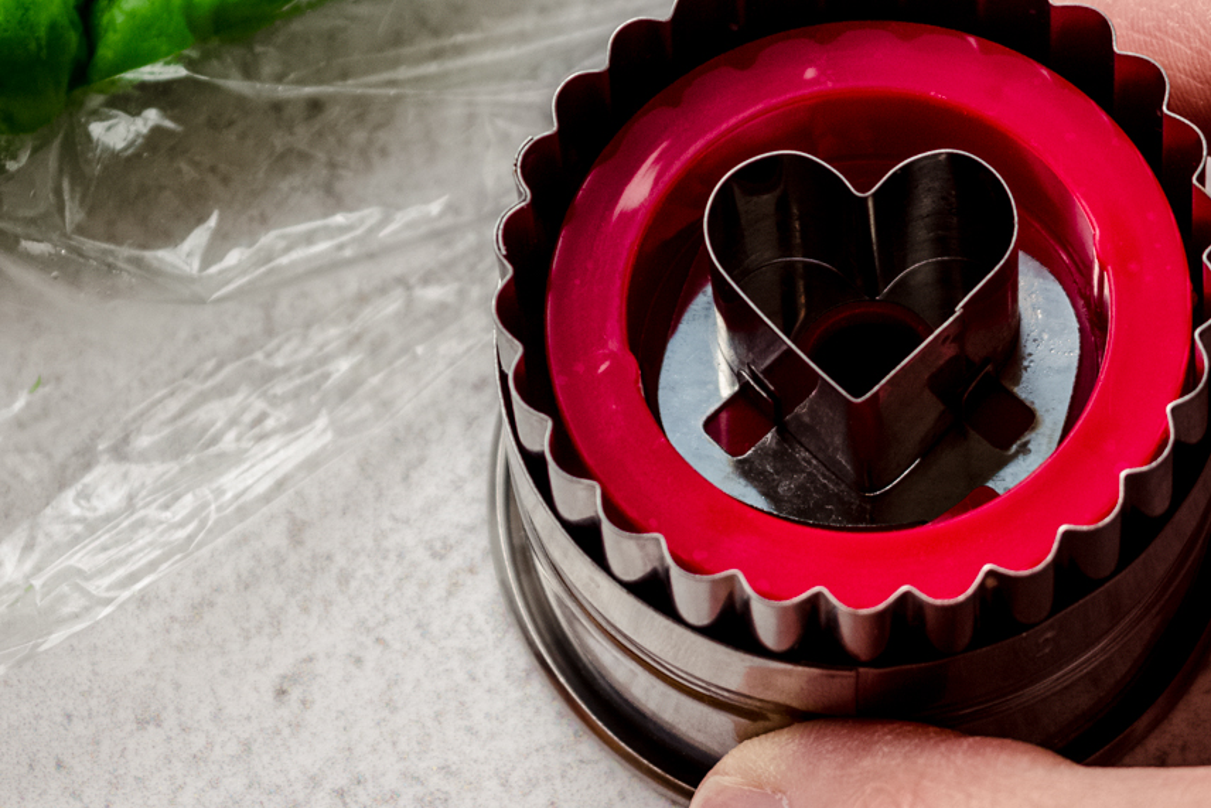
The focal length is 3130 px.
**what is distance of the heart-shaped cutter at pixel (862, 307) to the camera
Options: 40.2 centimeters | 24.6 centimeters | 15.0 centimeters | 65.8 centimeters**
24.6 centimeters

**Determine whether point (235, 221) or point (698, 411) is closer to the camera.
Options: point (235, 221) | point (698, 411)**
point (698, 411)

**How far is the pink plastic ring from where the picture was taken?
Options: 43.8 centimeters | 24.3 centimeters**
24.3 centimeters

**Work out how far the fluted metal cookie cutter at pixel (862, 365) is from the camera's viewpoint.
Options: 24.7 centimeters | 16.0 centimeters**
24.7 centimeters

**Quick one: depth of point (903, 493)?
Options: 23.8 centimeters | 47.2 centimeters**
23.8 centimeters

